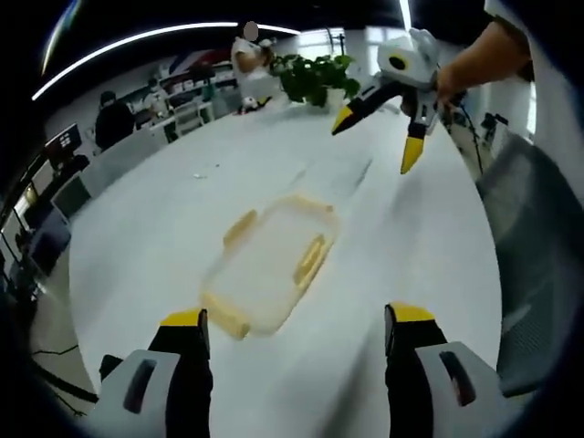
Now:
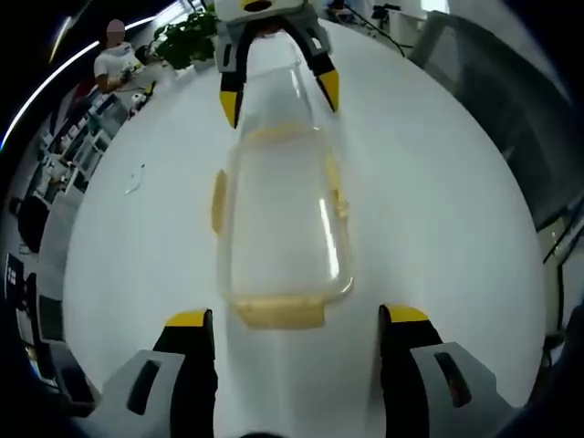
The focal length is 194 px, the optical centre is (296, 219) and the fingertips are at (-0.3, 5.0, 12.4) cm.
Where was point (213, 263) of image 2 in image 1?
[210, 263]
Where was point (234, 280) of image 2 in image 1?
[213, 282]
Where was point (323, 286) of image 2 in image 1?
[259, 318]
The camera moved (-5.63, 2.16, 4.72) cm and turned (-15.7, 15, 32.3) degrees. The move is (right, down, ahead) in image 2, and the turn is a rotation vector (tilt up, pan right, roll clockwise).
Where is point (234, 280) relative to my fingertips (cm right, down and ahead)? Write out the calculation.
Match in image 1: (213, 282)
Lens distortion: small
Without the rotation = (213, 282) rotated by (15.7, -15, -32.3) degrees = (194, 283)
Parallax in x = 194 − 234 = -40 px
Pixels from centre = 194 − 296 = -102 px
Depth = (focal length × move right − pixels from centre × move ahead) ÷ parallax = (194 × (-5.63) − (-102) × 4.72) ÷ (-40) = (-1092.22 − (-481.44)) ÷ (-40) = -610.78 ÷ (-40) = 15.3 cm
Right of the camera ≈ -5.3 cm
Down from the camera ≈ 5.1 cm
Offset = (right, down, depth) − fingertips = (-5.3, 5.1, 15.3) − (-0.3, 5.0, 12.4) = (-5.0, 0.1, 2.9) cm
If I closed now, would that point be between the fingertips? no
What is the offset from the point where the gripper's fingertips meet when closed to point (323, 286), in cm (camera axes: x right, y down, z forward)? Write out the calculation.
Match in image 1: (259, 318)
Lens distortion: noticeable, but triangulation still works here
Without the rotation = (259, 318) rotated by (15.7, -15, -32.3) degrees = (255, 281)
Parallax in x = 255 − 323 = -68 px
Pixels from centre = 255 − 296 = -41 px
Depth = (focal length × move right − pixels from centre × move ahead) ÷ parallax = (194 × (-5.63) − (-41) × 4.72) ÷ (-68) = (-1092.22 − (-193.52)) ÷ (-68) = -898.7 ÷ (-68) = 13.2 cm
Right of the camera ≈ 1.9 cm
Down from the camera ≈ 4.8 cm
Offset = (right, down, depth) − fingertips = (1.9, 4.8, 13.2) − (-0.3, 5.0, 12.4) = (2.2, -0.2, 0.8) cm
If I closed now, would that point be between the fingertips? maybe
